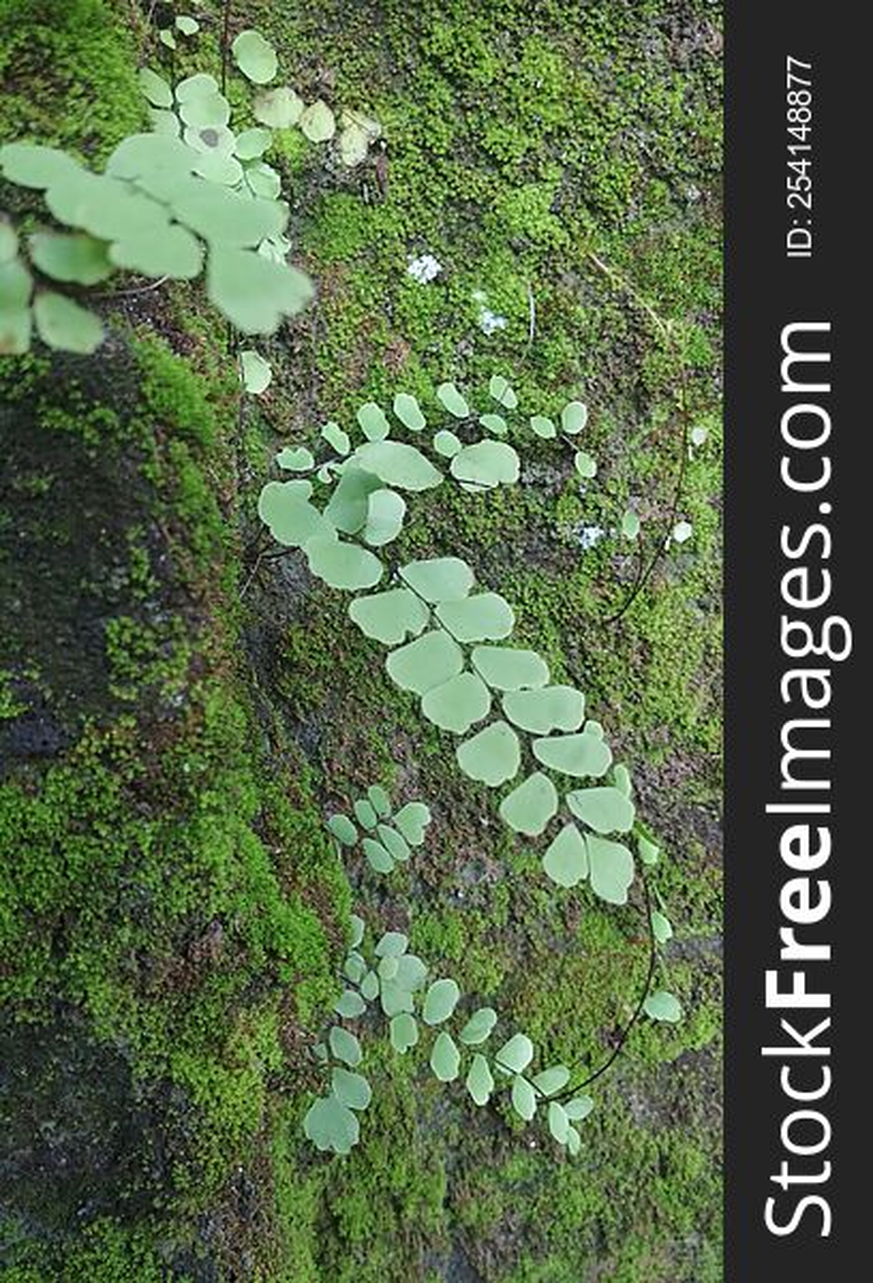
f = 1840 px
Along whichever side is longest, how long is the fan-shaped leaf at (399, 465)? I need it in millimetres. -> About 17mm.
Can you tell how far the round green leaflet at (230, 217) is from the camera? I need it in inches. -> It's 10.8in away.
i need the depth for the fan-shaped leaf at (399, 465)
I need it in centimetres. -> The depth is 34.9cm.
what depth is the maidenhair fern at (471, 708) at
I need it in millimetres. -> I'd estimate 317mm.
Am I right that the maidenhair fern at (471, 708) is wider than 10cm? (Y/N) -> N
